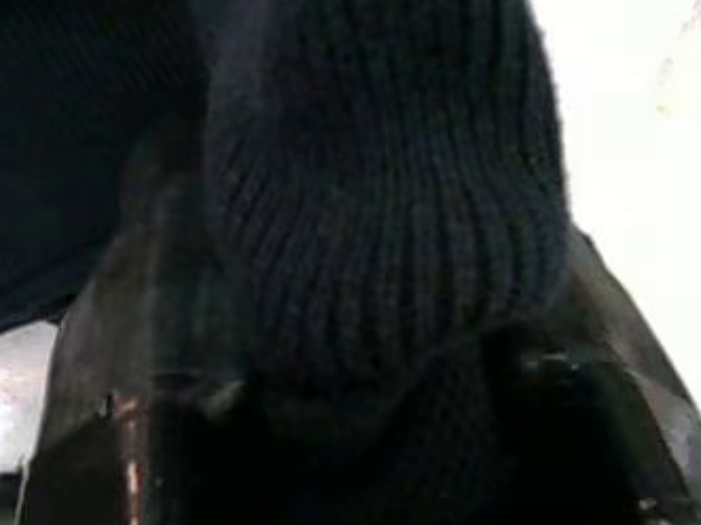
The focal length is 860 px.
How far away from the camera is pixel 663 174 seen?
2.770 feet

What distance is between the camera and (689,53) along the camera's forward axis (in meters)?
0.882

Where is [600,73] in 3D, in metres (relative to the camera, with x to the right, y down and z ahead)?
(0.245, -0.188, 0.862)

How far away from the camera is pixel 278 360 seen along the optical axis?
5.8 centimetres

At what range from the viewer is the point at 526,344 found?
0.065 metres

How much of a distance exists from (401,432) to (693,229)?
83.3 centimetres

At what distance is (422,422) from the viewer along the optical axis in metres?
0.063

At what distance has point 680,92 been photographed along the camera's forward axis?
870mm

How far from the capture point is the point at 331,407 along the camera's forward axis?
0.060 metres

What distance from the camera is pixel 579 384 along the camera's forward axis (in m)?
0.063

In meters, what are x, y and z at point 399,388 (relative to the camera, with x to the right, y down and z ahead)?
(0.003, 0.008, 0.060)

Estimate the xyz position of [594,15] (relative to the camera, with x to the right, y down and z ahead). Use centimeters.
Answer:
(24.5, -25.1, 87.8)

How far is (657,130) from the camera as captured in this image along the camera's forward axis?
85.6 centimetres
